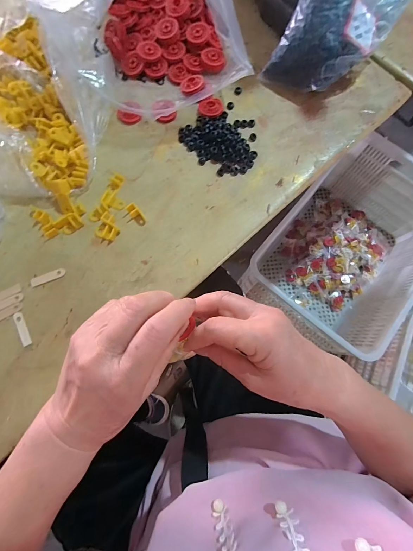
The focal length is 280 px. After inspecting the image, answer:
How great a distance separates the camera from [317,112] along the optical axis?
386 millimetres

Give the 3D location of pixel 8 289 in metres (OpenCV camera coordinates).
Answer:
(-0.228, 0.016, 0.322)

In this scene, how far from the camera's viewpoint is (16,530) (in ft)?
0.649

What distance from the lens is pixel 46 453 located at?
0.206m

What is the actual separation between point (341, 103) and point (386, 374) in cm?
69.8

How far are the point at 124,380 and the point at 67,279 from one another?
0.193 m

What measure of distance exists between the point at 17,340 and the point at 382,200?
3.911 feet

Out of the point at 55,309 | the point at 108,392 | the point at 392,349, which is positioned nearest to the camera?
the point at 108,392

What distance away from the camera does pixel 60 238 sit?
0.334 metres

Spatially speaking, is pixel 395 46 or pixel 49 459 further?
pixel 395 46

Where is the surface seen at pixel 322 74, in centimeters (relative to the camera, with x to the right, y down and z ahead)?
(14.9, -25.9, 36.0)

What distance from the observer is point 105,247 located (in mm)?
335

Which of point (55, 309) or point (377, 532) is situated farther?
point (55, 309)

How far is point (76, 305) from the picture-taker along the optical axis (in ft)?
1.047

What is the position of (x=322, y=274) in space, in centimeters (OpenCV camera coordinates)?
(43.7, -0.5, 105.2)

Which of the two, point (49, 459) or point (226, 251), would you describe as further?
point (226, 251)

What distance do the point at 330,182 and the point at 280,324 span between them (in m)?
1.115

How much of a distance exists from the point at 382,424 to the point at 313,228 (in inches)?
37.75

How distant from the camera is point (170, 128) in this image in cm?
37.6

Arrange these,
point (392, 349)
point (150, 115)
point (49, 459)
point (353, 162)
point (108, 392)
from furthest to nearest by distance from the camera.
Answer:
1. point (353, 162)
2. point (392, 349)
3. point (150, 115)
4. point (49, 459)
5. point (108, 392)

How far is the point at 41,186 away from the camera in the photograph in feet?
1.074

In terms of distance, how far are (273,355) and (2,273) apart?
31.4 centimetres

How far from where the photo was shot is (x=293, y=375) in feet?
0.704
